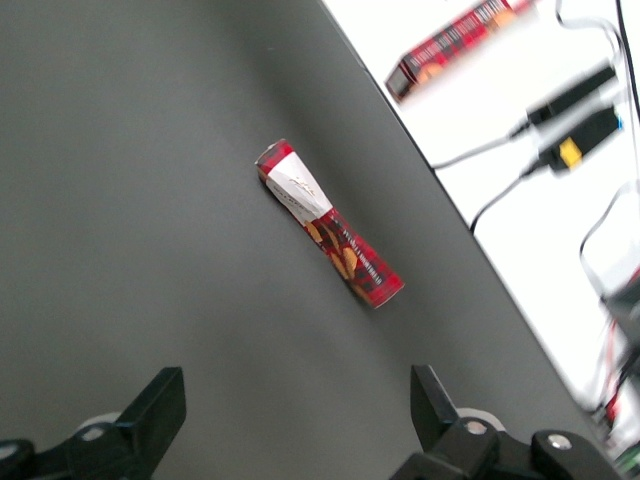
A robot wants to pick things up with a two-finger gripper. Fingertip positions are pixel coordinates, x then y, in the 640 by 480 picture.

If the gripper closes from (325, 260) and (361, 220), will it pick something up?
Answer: Yes

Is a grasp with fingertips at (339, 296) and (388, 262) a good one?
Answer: No

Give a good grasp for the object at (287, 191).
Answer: [[295, 228], [347, 195]]

